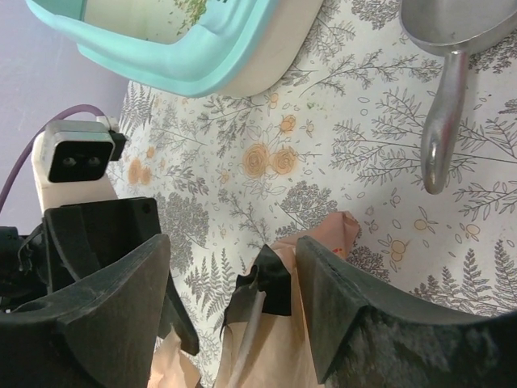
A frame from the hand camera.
Operator: Check whether the litter box at column 196, row 48 sits less than 10 inches away from the jaw tips.
Robot: Yes.
